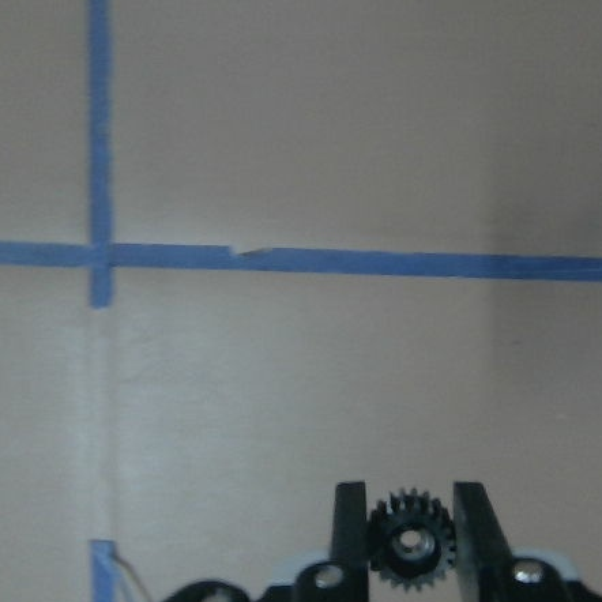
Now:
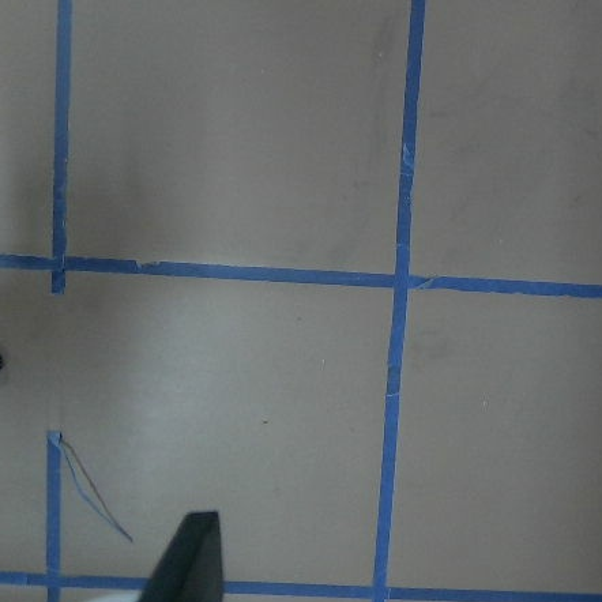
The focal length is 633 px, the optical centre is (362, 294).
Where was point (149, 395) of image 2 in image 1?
[259, 480]
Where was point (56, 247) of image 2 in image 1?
[98, 227]
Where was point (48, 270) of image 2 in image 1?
[85, 267]
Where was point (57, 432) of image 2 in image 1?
[107, 542]
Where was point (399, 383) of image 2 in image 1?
out of view
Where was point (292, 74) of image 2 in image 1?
out of view
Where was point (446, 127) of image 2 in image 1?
out of view
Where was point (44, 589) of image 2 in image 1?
out of view
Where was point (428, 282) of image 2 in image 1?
out of view
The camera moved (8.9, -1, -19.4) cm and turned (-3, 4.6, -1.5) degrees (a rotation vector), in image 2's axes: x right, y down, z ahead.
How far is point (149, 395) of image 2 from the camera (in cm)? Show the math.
Match in image 1: (259, 480)
Lens distortion: small
Without the rotation = (259, 480) rotated by (3, -4.6, 1.5) degrees = (203, 444)
Shift in x = 203 − 149 = 54 px
Pixels from centre = 203 − 362 = -159 px
Depth = (focal length × move right − pixels from centre × move ahead) / shift = (633 × 8.9 − (-159) × (-19.4)) / 54 = (5633.7 − 3084.6) / 54 = 2549.1 / 54 = 47.2 cm
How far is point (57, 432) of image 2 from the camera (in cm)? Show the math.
Match in image 1: (107, 542)
Lens distortion: small
Without the rotation = (107, 542) rotated by (3, -4.6, 1.5) degrees = (45, 505)
Shift in y = 505 − 432 = 73 px
Pixels from centre = 505 − 294 = 211 px
Depth = (focal length × move down − pixels from centre × move ahead) / shift = (633 × (-1) − 211 × (-19.4)) / 73 = (-633 − (-4093.4)) / 73 = 3460.4 / 73 = 47.4 cm
